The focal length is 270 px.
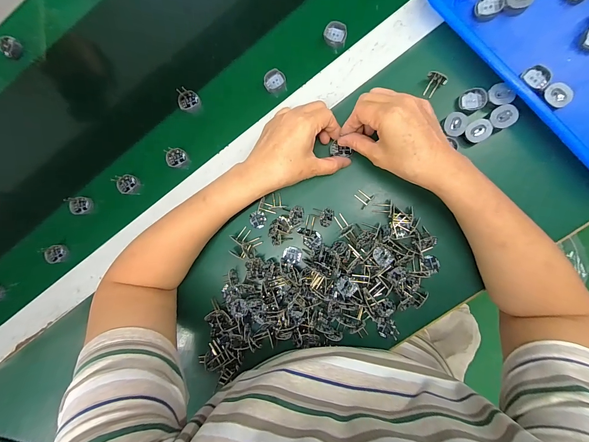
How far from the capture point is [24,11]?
0.426 meters

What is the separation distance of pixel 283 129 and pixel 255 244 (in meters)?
0.156

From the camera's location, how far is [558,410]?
217 mm

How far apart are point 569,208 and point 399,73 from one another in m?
0.260

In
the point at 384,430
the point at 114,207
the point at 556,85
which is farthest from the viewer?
the point at 114,207

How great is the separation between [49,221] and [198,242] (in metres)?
0.283

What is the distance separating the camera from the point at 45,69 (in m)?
0.809

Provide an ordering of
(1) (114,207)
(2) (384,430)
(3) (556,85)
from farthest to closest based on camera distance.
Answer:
(1) (114,207)
(3) (556,85)
(2) (384,430)

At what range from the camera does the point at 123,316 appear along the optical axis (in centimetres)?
31.1

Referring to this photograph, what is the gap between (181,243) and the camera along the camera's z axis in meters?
0.317

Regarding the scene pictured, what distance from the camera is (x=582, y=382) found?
22.3 cm

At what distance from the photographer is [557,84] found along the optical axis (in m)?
0.305

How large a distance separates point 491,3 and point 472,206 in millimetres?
251

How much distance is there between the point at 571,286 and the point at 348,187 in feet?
0.816

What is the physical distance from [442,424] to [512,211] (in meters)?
0.211

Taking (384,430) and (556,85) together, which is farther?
(556,85)

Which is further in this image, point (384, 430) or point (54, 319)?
point (54, 319)

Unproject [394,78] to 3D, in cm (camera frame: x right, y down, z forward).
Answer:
(12.6, -18.0, 34.6)

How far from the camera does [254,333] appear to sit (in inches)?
14.71

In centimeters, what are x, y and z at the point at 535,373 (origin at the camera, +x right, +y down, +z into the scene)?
(22.0, 14.0, 25.1)

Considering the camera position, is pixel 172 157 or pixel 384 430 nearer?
pixel 384 430

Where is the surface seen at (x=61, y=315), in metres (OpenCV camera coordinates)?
(-0.351, 0.142, 0.414)

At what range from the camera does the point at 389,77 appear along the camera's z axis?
13.65 inches
